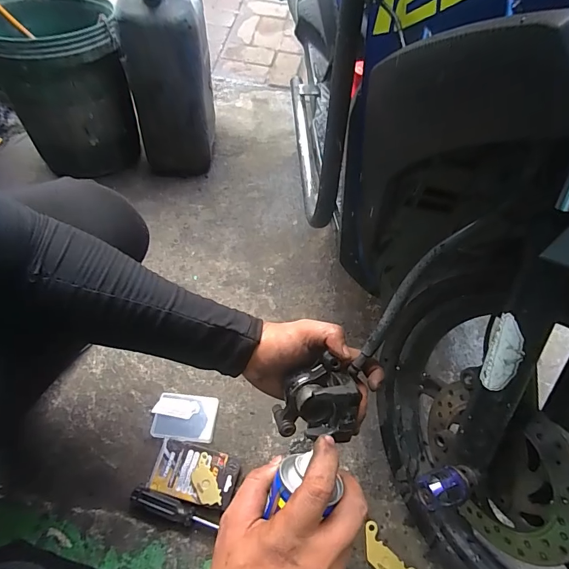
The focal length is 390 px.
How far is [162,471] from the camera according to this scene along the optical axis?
0.611 metres

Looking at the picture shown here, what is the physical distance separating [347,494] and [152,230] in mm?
814

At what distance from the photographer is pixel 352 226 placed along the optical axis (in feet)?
1.834

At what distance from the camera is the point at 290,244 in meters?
0.943

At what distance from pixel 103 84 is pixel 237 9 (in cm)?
100.9

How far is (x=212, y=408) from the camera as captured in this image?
0.676 meters

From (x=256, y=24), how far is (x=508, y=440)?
171.6cm

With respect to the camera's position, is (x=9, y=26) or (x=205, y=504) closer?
(x=205, y=504)

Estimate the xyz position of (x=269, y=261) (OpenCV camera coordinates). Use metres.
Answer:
(-0.034, -0.050, 0.907)

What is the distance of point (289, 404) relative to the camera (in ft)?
1.224

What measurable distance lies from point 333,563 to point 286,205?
87.5cm

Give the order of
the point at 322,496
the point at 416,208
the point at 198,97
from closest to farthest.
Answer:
the point at 322,496, the point at 416,208, the point at 198,97

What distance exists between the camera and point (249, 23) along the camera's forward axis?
159.2 centimetres

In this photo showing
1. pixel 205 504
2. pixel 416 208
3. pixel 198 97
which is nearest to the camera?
pixel 416 208

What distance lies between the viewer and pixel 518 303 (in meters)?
0.316

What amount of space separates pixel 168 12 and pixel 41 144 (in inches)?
19.38

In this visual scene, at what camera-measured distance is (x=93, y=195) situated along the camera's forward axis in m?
0.464

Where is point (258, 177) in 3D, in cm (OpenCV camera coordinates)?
(-7.2, -29.1, 109.1)

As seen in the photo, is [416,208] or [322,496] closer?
[322,496]

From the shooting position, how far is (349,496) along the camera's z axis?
0.269 metres

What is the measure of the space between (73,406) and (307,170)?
585 mm

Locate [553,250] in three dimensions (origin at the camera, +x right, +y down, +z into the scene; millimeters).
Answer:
(188, -23, 272)

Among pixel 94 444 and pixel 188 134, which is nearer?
pixel 94 444
